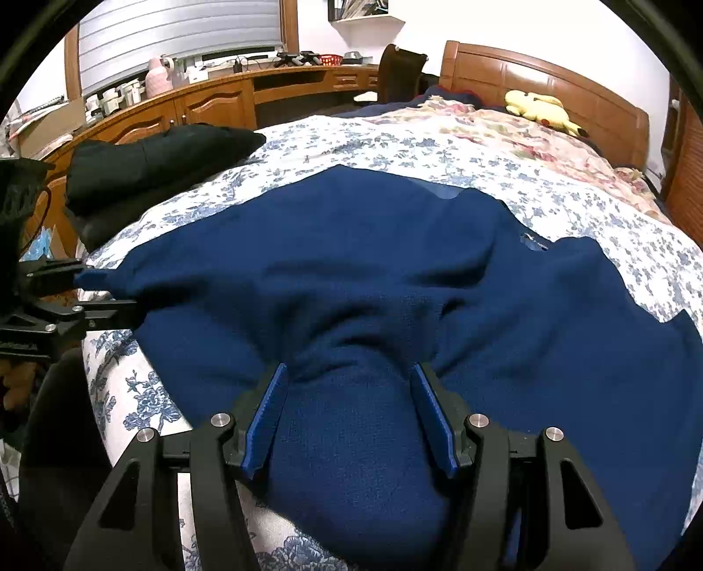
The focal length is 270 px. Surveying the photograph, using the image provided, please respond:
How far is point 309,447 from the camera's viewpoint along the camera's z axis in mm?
84

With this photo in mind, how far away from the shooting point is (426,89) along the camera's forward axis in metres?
1.23

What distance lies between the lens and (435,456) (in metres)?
0.07

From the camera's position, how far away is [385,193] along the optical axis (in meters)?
0.24

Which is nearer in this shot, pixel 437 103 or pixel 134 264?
pixel 134 264

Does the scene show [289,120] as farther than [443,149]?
Yes

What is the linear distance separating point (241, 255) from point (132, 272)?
0.08 metres

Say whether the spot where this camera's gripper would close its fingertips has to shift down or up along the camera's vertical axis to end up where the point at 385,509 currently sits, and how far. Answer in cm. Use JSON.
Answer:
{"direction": "down", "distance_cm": 3.1}

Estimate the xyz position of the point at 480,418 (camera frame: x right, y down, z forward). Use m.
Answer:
(0.041, 0.038, 0.072)

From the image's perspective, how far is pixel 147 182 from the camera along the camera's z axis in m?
0.29

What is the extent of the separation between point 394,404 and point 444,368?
0.04 meters

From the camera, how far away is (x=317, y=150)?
446mm

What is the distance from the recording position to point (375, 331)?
0.395 feet

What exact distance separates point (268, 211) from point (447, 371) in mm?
181

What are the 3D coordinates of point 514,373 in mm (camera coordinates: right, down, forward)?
(82, 37, 113)

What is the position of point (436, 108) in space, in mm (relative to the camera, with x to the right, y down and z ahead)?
(425, -926, 1025)

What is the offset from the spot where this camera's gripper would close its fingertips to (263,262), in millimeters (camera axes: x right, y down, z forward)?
(-49, -57, 16)

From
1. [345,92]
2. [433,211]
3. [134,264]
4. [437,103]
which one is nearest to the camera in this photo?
[134,264]

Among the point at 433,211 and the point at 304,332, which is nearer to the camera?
the point at 304,332

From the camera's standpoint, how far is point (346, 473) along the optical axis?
76 millimetres

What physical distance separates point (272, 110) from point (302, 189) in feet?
4.04

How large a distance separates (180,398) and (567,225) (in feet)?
1.51

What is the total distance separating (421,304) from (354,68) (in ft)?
6.03

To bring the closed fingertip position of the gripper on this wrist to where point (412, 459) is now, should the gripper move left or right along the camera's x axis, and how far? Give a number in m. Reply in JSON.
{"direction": "right", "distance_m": 0.021}

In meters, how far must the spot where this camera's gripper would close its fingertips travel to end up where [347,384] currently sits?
0.02

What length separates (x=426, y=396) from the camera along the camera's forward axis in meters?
0.09

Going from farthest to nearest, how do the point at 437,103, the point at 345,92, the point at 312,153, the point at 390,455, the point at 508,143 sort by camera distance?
the point at 345,92 → the point at 437,103 → the point at 508,143 → the point at 312,153 → the point at 390,455
